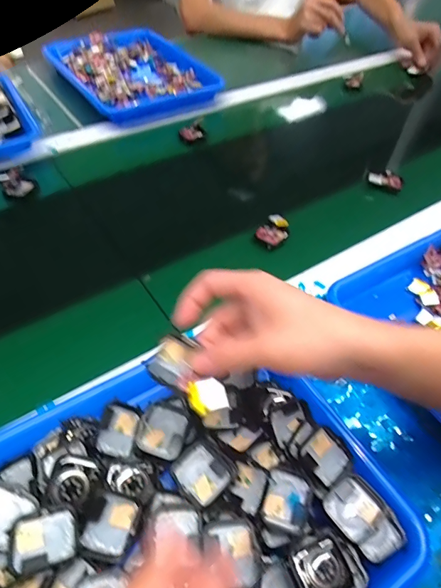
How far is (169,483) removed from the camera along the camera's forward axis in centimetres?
31.5

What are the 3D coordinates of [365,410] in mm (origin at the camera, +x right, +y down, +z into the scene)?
(139, 111, 383)

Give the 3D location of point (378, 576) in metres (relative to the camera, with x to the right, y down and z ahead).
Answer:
(0.112, 0.201, 0.284)

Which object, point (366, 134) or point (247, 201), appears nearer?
point (366, 134)

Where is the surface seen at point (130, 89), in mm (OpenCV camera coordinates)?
(-163, -370, 723)

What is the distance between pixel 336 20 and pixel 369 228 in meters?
0.52

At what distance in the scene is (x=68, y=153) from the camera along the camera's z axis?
2.029ft

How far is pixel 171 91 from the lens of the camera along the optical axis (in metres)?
0.73

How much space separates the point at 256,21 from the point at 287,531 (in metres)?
1.01

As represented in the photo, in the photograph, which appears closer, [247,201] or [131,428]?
[131,428]

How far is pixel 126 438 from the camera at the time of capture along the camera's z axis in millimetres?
335

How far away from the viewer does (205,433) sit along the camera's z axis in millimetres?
336

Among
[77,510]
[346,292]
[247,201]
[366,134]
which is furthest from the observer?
[247,201]

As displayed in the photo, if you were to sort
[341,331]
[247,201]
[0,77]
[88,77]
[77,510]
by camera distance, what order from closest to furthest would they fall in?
[341,331], [77,510], [0,77], [88,77], [247,201]

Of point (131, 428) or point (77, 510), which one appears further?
point (131, 428)

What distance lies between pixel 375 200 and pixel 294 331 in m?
0.45

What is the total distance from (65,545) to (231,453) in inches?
5.21

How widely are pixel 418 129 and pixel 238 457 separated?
1144 millimetres

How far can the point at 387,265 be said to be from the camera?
0.49 m

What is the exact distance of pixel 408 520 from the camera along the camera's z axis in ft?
0.99

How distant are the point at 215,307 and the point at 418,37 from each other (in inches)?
35.16

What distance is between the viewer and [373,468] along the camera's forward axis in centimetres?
32.6

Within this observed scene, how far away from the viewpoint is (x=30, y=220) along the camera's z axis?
2.287ft
